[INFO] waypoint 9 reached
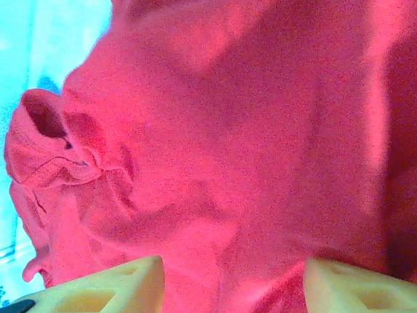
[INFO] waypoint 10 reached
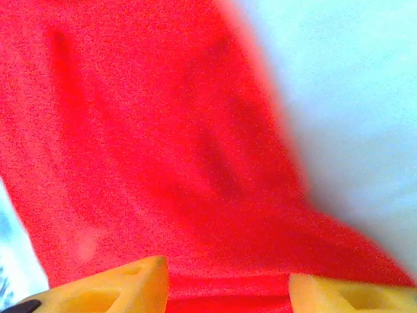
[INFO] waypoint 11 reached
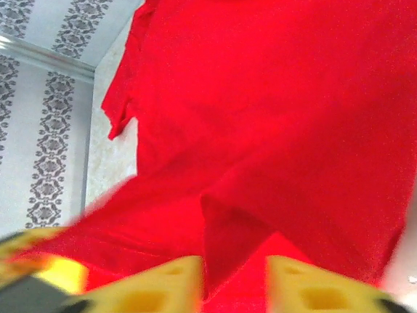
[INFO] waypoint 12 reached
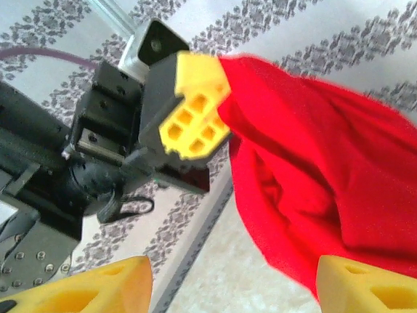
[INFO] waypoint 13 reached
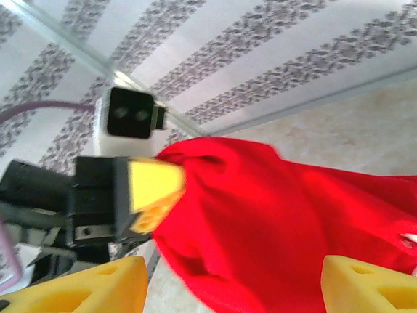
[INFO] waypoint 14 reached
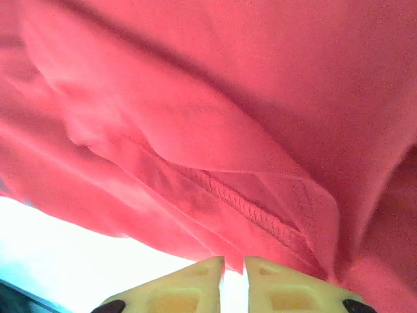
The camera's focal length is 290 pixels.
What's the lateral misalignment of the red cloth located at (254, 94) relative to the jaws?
0.8 cm right.
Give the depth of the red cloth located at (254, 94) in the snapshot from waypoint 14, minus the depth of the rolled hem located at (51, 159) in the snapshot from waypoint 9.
-12.1 cm.
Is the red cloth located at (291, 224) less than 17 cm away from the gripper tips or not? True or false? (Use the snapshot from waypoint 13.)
True.
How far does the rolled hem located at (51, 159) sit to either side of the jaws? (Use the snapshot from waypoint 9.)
14.7 cm left.
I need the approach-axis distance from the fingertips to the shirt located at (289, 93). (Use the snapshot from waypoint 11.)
19.0 cm.
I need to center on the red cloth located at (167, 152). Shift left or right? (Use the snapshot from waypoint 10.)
Left.
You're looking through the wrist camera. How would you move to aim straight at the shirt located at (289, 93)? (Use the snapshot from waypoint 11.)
5.2 cm right, 1.6 cm up.
